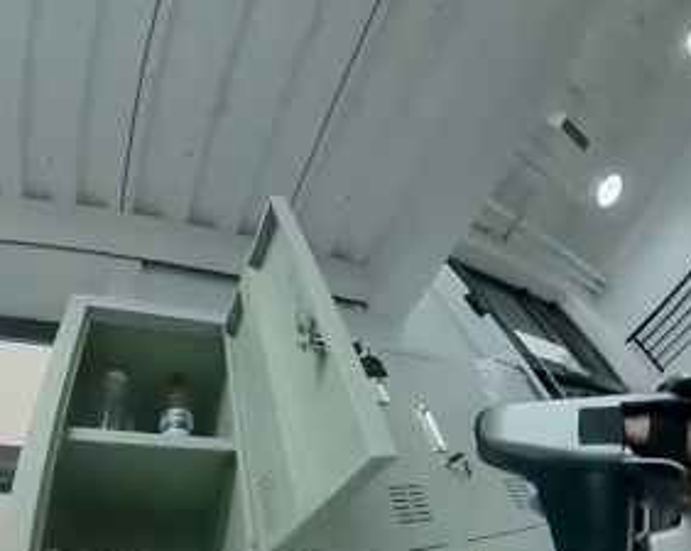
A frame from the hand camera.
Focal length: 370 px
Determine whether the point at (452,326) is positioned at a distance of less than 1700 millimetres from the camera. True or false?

False

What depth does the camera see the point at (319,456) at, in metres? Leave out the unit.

0.278

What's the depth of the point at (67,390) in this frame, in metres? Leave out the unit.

0.413

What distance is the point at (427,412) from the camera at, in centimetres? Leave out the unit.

74.4

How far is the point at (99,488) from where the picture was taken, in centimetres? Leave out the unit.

42.4

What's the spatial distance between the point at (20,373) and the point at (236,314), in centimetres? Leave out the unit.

124.3

